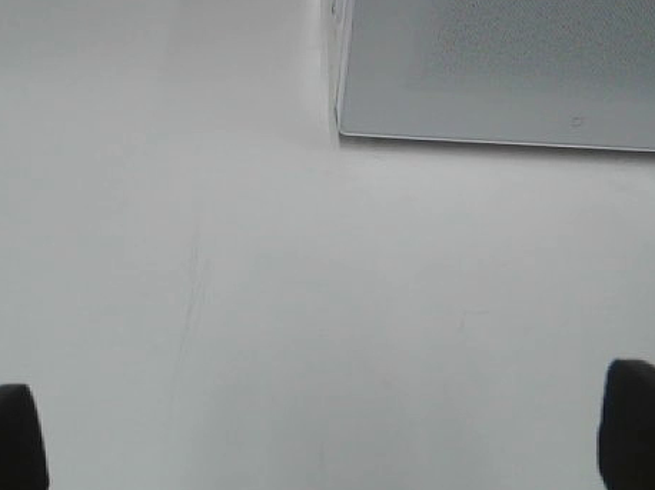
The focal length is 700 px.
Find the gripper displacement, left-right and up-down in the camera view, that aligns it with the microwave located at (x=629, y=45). In the plane perpendicular to the gripper's axis, the tool must move to align with the microwave by 8.3 in right and 1.3 in up.
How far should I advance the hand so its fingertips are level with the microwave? In the gripper's forward direction, the gap from the tips to the microwave measures 15.4 in.
